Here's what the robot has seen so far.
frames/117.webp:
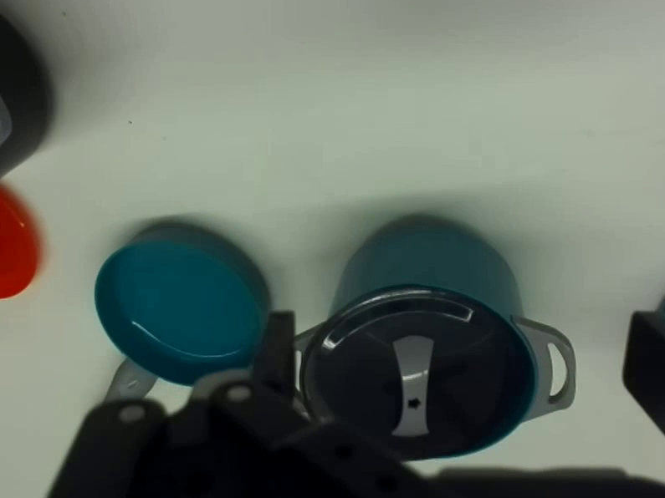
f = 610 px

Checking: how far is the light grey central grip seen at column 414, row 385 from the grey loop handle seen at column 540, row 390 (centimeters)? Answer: Approximately 6.5 cm.
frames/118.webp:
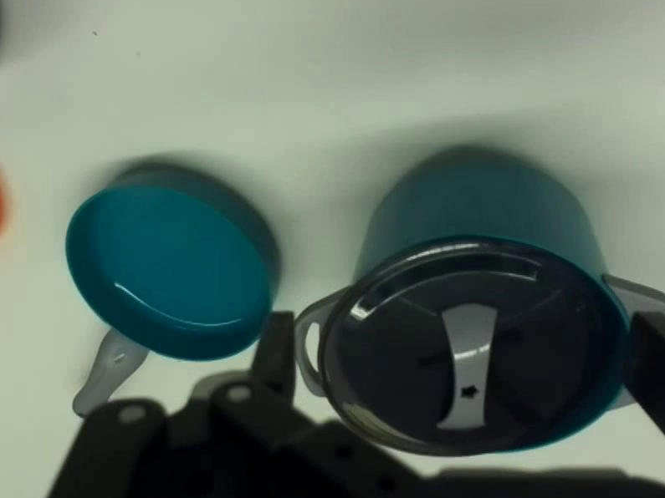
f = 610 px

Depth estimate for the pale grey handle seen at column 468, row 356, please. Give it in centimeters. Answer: Approximately 22.0 cm.
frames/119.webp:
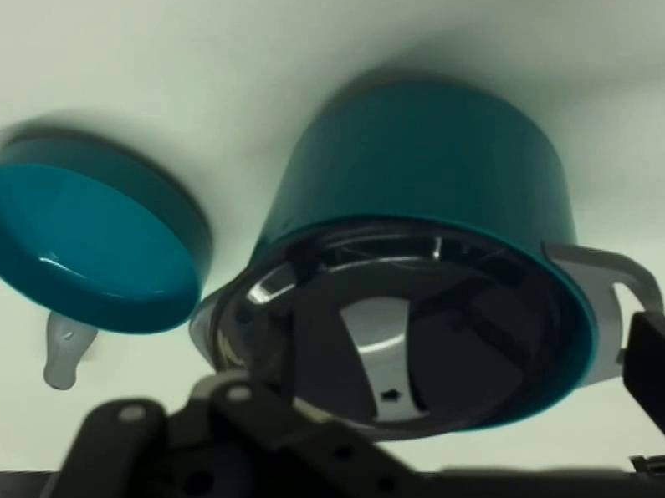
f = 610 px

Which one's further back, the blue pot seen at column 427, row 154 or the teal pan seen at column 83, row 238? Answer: The teal pan.
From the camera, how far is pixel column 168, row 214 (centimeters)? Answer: Approximately 26.1 cm.
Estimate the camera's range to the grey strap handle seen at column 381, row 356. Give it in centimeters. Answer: Approximately 17.7 cm.
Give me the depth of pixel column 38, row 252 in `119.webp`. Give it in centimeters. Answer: Approximately 32.3 cm.
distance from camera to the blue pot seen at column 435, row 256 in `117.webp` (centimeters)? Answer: Approximately 31.2 cm.
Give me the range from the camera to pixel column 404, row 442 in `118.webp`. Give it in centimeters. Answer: Approximately 26.4 cm.
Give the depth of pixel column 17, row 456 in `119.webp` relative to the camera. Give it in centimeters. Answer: Approximately 55.3 cm.
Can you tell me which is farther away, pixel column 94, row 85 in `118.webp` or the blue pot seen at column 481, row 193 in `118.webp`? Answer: Pixel column 94, row 85 in `118.webp`.
